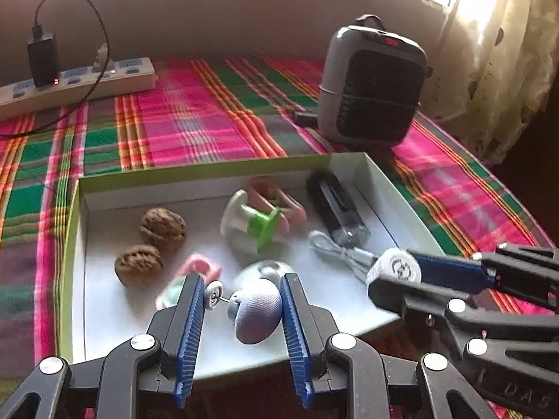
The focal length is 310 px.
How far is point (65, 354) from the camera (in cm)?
11.3
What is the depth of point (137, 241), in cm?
20.6
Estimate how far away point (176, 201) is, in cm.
23.3
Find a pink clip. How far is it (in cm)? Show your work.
Position in the image: (265, 194)
Opposite edges: (250, 180), (297, 227)
Size in the image = √((297 - 250)² + (227 - 180)²) = 66 px
Actual size ≈ 5.0 cm
Depth = focal length · actual size / size in the image = 310 · 5.0 / 66 = 23.5 cm
